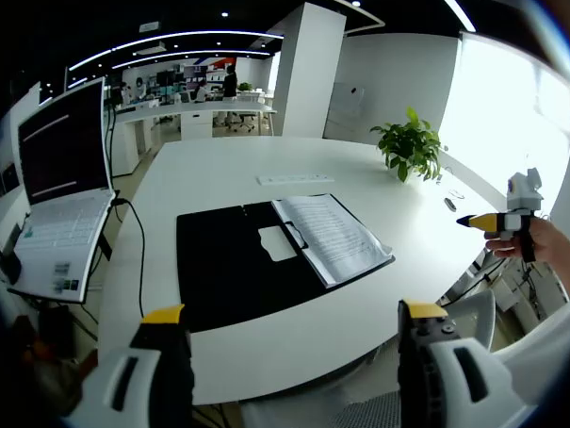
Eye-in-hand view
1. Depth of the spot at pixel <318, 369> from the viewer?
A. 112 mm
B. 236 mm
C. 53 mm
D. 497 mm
B.
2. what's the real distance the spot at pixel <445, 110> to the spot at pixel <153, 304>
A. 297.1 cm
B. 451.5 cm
A.
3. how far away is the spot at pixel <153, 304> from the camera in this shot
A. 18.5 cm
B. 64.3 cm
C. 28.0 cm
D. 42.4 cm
C.
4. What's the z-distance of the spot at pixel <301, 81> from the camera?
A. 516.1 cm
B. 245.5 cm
B.
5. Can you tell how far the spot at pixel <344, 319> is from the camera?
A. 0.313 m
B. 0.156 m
A.
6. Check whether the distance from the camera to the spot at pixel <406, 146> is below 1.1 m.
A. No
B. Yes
B.
